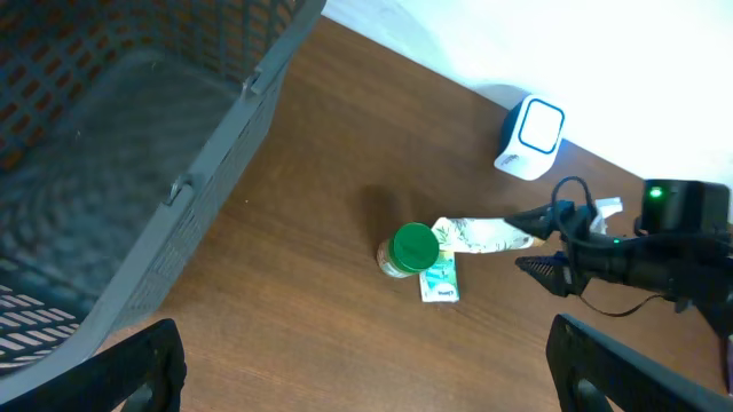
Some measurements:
Q: Find: distance between gripper tips and the jar at (408, 251).
A: 0.409 metres in a straight line.
